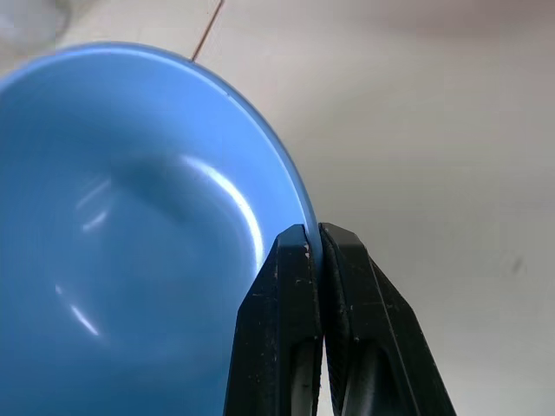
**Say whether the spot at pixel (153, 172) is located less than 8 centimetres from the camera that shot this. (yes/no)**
no

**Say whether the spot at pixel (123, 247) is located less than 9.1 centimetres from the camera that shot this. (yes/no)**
no

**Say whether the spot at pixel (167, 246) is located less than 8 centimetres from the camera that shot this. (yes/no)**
no

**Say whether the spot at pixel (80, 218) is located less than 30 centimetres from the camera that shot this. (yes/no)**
yes

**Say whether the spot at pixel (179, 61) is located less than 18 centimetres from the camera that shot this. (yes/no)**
yes

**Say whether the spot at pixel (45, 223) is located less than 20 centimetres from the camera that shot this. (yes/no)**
yes

